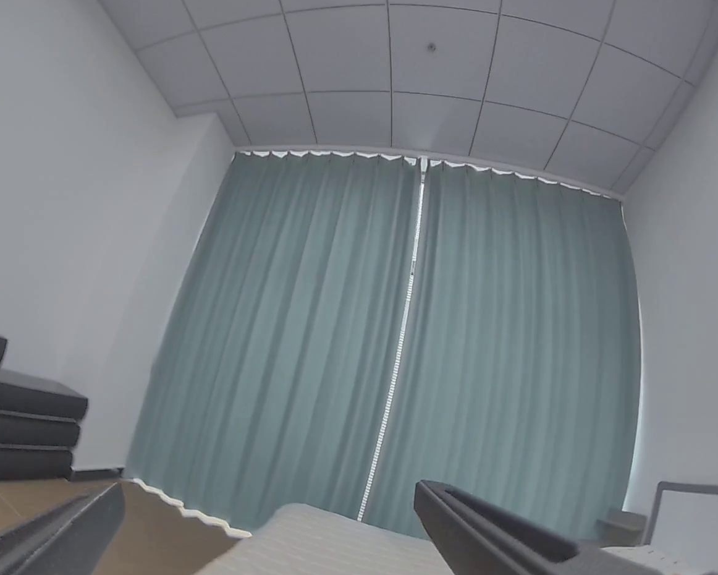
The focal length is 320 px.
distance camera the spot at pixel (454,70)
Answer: 1.84 m
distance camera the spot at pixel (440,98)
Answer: 2.06 m
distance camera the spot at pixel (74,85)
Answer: 1.32 m
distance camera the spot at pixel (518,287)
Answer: 2.08 m
